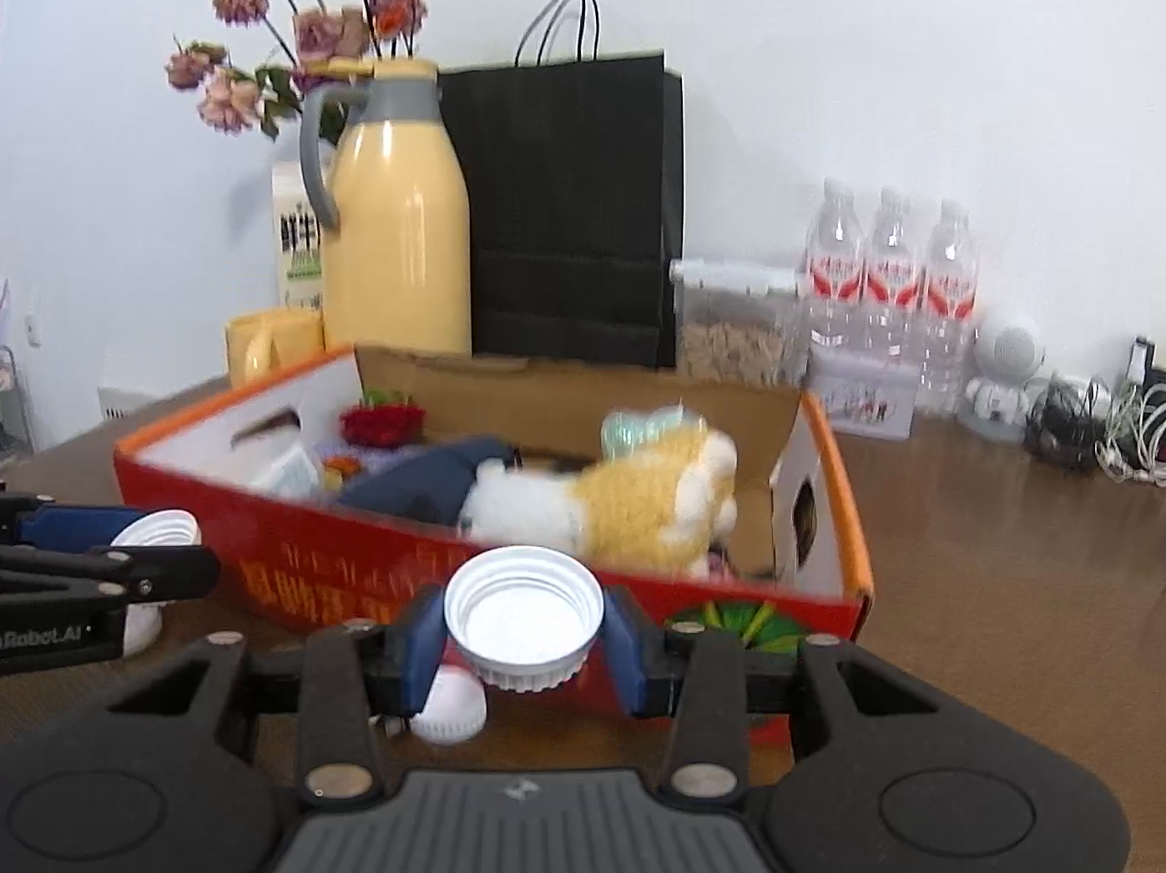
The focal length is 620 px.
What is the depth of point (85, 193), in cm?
100.8
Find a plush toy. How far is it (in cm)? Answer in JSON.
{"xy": [650, 511], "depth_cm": 22.9}
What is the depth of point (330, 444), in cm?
42.6
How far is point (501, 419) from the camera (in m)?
0.44
